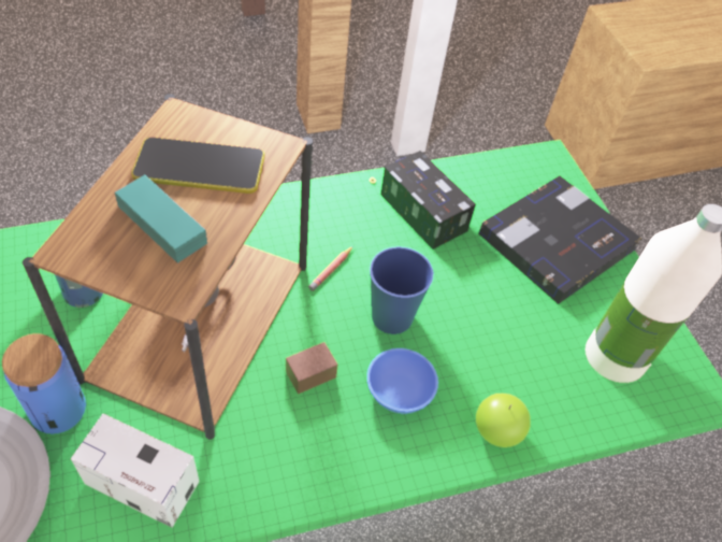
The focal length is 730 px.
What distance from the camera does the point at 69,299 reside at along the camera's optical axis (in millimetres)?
1044

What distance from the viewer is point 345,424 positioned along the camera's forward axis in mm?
989

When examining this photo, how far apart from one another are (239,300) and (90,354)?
227 millimetres

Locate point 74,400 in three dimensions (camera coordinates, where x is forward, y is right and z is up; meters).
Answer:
(0.916, -0.370, -0.167)

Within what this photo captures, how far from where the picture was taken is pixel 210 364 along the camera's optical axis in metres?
1.019

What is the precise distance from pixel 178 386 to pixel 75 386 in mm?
140

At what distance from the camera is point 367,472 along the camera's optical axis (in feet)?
3.117

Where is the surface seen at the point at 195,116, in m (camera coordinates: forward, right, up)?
(0.948, -0.220, 0.204)

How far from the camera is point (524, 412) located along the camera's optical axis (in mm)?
959

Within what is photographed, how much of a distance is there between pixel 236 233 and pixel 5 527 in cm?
45.5

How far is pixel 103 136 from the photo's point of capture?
8.195ft

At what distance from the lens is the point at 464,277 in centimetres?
116.3

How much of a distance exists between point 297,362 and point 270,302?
13.3cm

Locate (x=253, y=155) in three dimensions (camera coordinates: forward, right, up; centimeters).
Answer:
(90.1, -13.5, 14.4)

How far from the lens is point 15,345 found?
2.812 feet

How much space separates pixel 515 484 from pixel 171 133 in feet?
4.372

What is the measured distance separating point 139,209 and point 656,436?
75.0cm

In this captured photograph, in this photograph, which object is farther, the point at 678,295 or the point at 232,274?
the point at 232,274

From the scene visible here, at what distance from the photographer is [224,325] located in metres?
1.061
